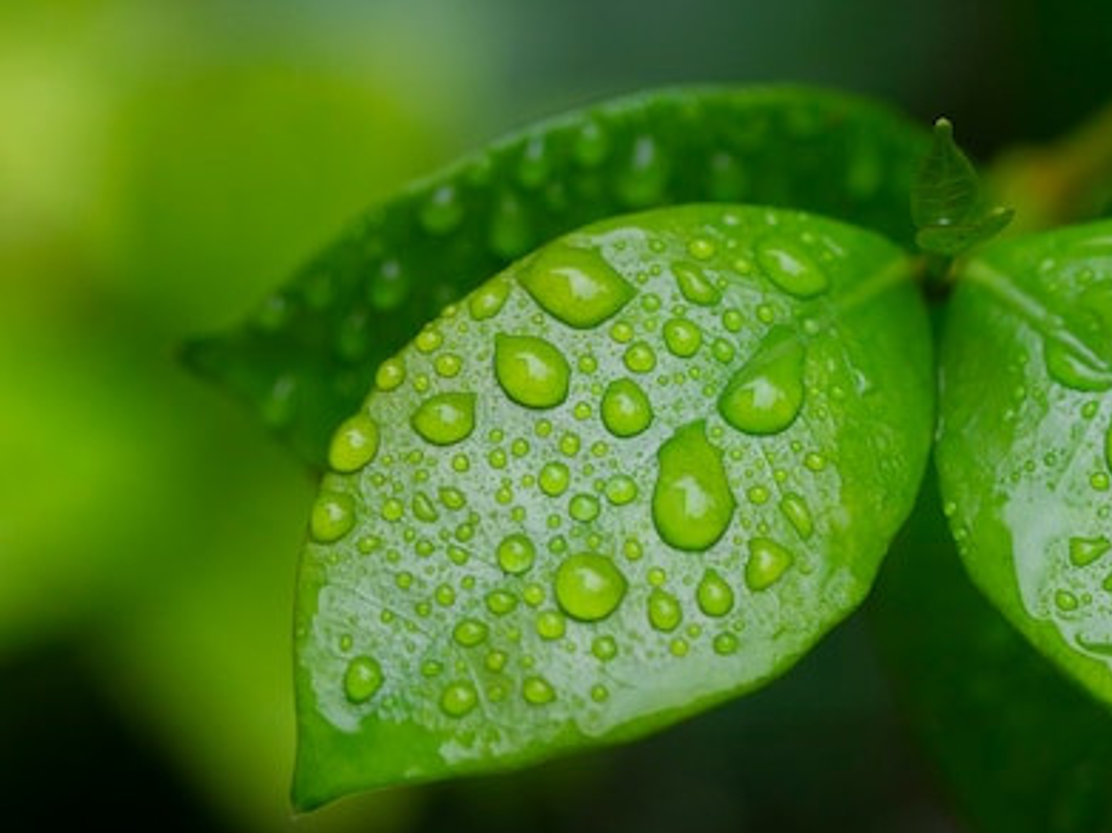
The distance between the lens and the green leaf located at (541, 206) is 15.5 cm.
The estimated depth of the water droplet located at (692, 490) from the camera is 12.8 cm.
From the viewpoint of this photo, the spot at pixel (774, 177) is 16.2 cm away.
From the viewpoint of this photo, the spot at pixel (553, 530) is 12.6 cm away.
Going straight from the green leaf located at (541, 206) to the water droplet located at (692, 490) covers 3.2 cm.
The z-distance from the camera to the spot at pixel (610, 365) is 13.1 cm.
